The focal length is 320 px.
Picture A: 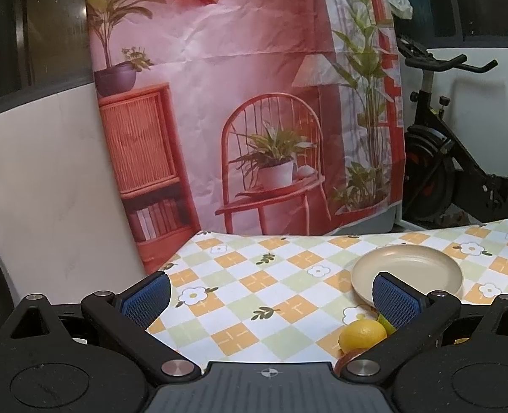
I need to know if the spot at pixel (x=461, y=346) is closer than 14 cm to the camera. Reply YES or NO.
YES
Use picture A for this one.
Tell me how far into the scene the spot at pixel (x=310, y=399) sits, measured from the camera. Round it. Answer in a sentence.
From where the picture was taken, the spot at pixel (x=310, y=399) is about 5 cm away.
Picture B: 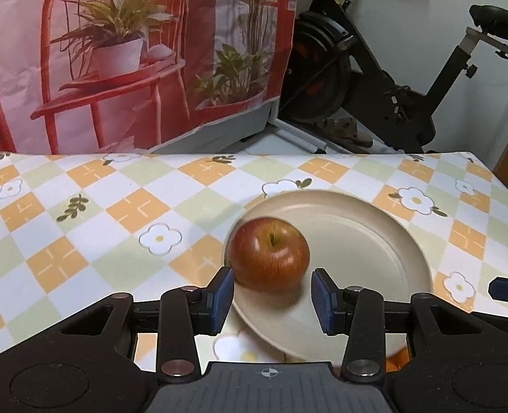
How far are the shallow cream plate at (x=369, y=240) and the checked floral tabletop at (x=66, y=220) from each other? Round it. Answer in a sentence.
The straight-line distance between the shallow cream plate at (x=369, y=240) and the checked floral tabletop at (x=66, y=220) is 34 cm.
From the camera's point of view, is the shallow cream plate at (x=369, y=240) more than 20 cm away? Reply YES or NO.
YES
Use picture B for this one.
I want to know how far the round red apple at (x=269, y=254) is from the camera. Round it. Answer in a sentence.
The range from the camera to the round red apple at (x=269, y=254) is 24 cm.
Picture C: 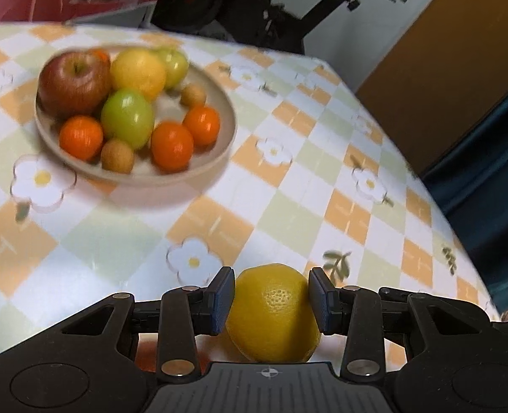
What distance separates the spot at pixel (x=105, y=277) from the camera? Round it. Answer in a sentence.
Looking through the camera, the spot at pixel (x=105, y=277) is about 19 cm away.
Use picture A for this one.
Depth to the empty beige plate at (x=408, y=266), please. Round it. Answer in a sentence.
Seen from the camera, the empty beige plate at (x=408, y=266) lies at a depth of 52 cm.
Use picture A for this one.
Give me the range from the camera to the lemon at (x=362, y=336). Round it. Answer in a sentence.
The image puts the lemon at (x=362, y=336) at a depth of 35 cm.
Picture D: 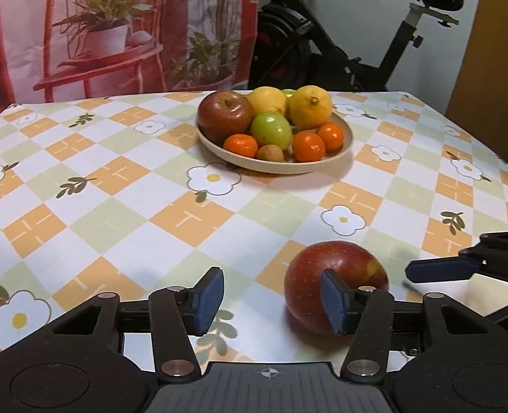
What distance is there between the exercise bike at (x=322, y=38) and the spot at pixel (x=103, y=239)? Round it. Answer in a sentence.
In the real scene, the exercise bike at (x=322, y=38) and the spot at pixel (x=103, y=239) are separated by 128 cm, point to point.
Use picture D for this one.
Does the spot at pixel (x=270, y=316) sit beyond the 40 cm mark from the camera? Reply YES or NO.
NO
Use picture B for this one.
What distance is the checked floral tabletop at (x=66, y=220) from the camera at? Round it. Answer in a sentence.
The checked floral tabletop at (x=66, y=220) lies at roughly 31 cm from the camera.
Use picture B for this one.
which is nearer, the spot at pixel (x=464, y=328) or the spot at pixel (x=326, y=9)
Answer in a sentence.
Of the two, the spot at pixel (x=464, y=328) and the spot at pixel (x=326, y=9), the one nearest the camera is the spot at pixel (x=464, y=328).
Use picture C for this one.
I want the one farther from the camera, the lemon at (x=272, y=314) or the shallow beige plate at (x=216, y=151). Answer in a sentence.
When the lemon at (x=272, y=314) and the shallow beige plate at (x=216, y=151) are compared by camera distance, the farther is the shallow beige plate.
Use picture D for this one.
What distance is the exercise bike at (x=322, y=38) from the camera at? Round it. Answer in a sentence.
The image puts the exercise bike at (x=322, y=38) at a depth of 120 cm.
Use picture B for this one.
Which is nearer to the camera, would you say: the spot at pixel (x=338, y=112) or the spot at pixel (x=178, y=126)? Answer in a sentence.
Comparing how far the spot at pixel (x=338, y=112) and the spot at pixel (x=178, y=126) are from the camera, the nearer is the spot at pixel (x=178, y=126).
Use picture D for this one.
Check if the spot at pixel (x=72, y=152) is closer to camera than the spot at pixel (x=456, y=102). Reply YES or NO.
YES
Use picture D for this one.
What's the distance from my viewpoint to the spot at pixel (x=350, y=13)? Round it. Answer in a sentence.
Seen from the camera, the spot at pixel (x=350, y=13) lies at a depth of 129 cm.
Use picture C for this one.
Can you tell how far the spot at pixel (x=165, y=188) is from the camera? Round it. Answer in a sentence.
The range from the camera to the spot at pixel (x=165, y=188) is 25 cm.
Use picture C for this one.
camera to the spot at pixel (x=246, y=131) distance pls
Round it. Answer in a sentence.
The distance from the camera to the spot at pixel (x=246, y=131) is 34 cm.
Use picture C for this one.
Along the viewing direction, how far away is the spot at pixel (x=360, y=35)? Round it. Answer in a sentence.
The spot at pixel (x=360, y=35) is at a depth of 120 cm.
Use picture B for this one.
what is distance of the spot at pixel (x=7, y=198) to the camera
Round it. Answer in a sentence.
In camera coordinates, the spot at pixel (x=7, y=198) has a depth of 32 cm.
